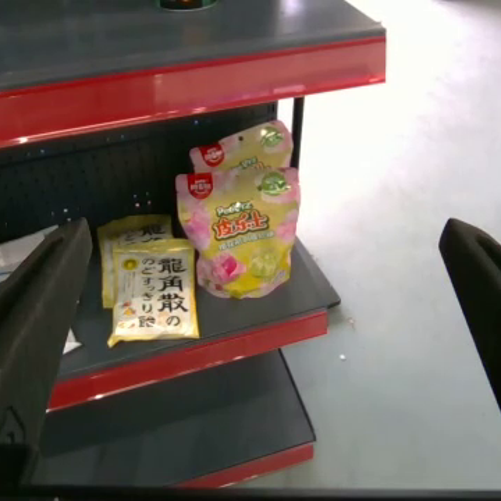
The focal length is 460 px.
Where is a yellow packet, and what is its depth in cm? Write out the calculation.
Location: (153, 312)
Endpoints: (116, 294), (194, 290)
Size in pixels = √((194 - 116)² + (294 - 290)²) = 78 px
Real size ≈ 12.1 cm
Distance from the camera = focal length × real size / size in pixels = 460 × 12.1 / 78 = 71.4 cm
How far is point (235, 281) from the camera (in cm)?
71.5
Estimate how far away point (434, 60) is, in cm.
255.7
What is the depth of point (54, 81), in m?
0.346
